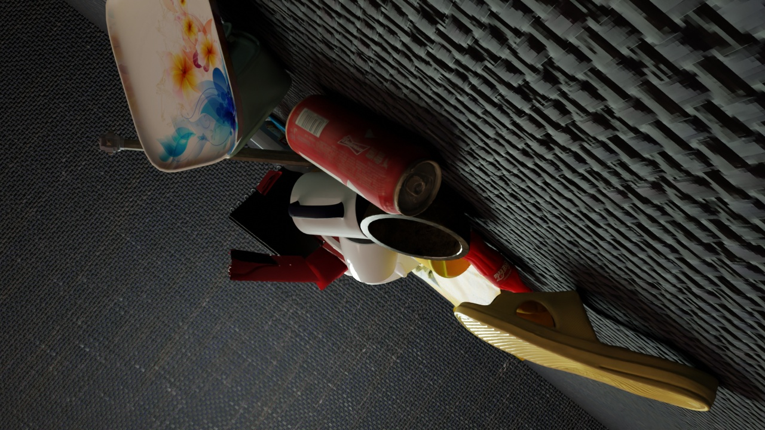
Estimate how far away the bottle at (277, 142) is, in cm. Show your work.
Opposite edges: (264, 122), (318, 170)
Real size ≈ 13.9 cm
Size in pixels = sqrt((318 - 264)^2 + (170 - 122)^2) = 72 px
Focal length ≈ 550 px
Distance from the camera = focal length * real size / size in pixels = 550 * 13.9 / 72 = 106.2 cm
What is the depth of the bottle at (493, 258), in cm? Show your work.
Opposite edges: (470, 236), (531, 291)
Real size ≈ 10.1 cm
Size in pixels = sqrt((531 - 470)^2 + (291 - 236)^2) = 82 px
Distance from the camera = focal length * real size / size in pixels = 550 * 10.1 / 82 = 67.7 cm
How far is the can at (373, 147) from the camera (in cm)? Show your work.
Opposite edges: (294, 106), (434, 199)
Real size ≈ 16.1 cm
Size in pixels = sqrt((434 - 294)^2 + (199 - 106)^2) = 168 px
Distance from the camera = focal length * real size / size in pixels = 550 * 16.1 / 168 = 52.7 cm
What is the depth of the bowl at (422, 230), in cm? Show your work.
Opposite edges: (373, 241), (462, 212)
Real size ≈ 10.4 cm
Size in pixels = sqrt((462 - 373)^2 + (241 - 212)^2) = 94 px
Distance from the camera = focal length * real size / size in pixels = 550 * 10.4 / 94 = 60.9 cm
